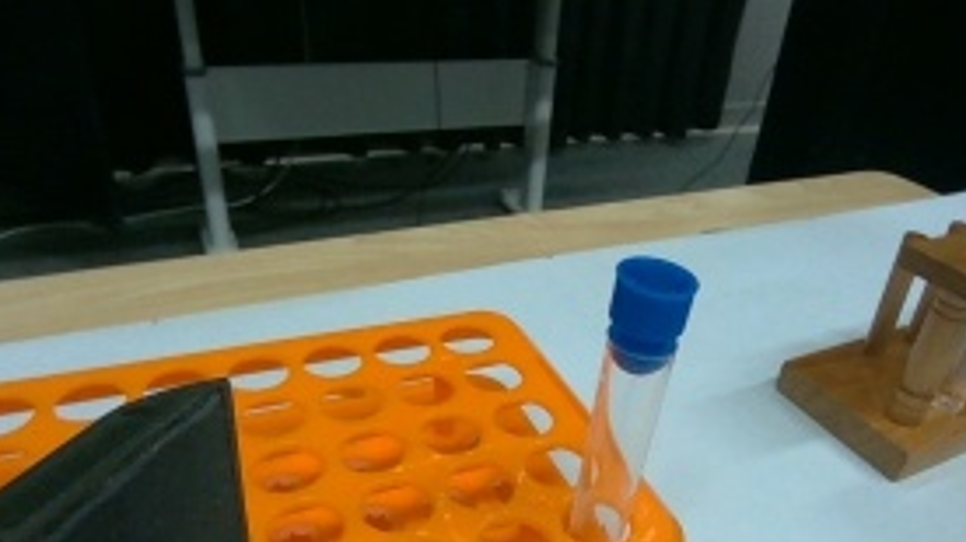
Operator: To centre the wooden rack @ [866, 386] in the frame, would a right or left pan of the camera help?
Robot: Right
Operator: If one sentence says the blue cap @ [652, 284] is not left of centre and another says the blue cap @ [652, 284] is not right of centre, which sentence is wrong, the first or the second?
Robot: The second
